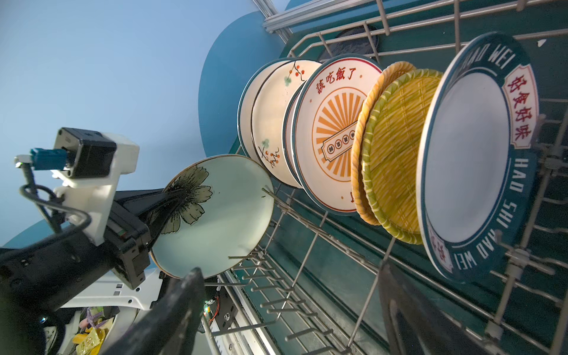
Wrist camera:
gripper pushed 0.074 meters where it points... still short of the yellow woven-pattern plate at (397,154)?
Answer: Yes.
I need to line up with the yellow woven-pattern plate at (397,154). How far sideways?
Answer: Right: 0.125 meters.
